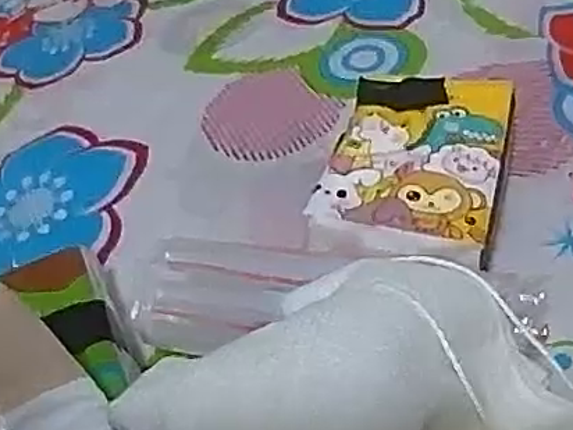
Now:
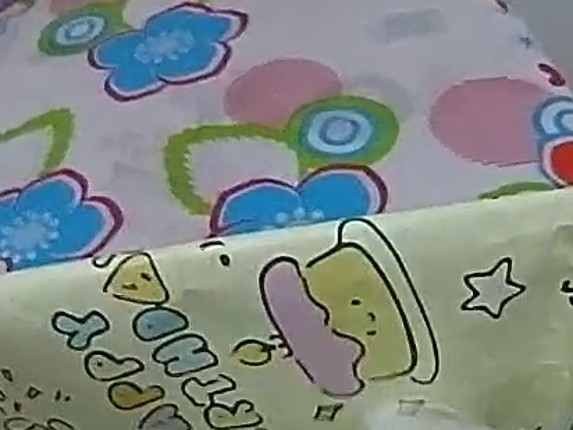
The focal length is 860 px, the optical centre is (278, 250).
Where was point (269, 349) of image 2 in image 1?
out of view
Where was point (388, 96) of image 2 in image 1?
out of view
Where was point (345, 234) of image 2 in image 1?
out of view
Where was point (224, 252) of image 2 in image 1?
out of view
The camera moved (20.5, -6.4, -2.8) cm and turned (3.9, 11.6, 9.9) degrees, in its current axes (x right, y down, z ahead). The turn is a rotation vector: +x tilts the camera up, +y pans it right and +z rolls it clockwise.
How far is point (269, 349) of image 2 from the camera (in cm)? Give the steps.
Match in image 1: out of view, so can't triangulate
Depth by eye ≈ 18.1 cm
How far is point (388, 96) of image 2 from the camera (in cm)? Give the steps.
Match in image 1: out of view, so can't triangulate
Depth by eye ≈ 36.8 cm
